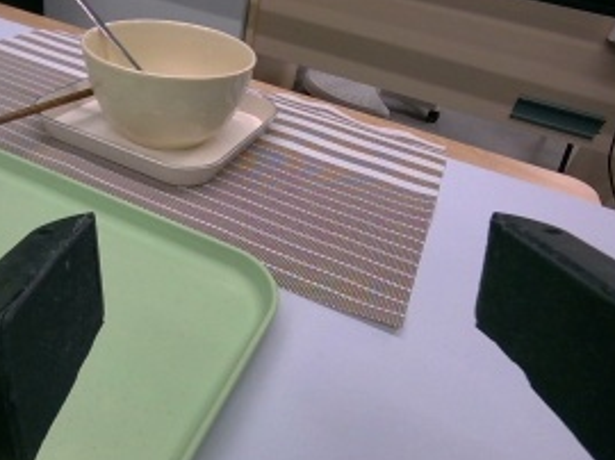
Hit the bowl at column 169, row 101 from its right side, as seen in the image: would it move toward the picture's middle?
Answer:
No
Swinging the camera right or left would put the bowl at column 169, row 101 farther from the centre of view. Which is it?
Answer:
Right
